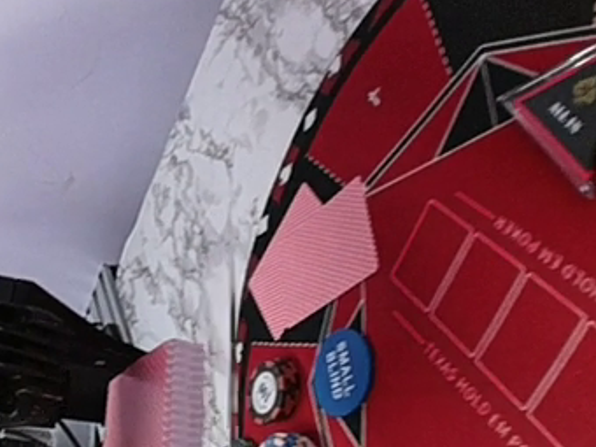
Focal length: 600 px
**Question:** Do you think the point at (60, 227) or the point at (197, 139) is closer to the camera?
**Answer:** point at (197, 139)

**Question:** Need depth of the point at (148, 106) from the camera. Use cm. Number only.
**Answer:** 71.1

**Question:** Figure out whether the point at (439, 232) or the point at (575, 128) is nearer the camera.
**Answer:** point at (575, 128)

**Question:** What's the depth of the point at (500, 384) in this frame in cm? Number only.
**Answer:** 24.2

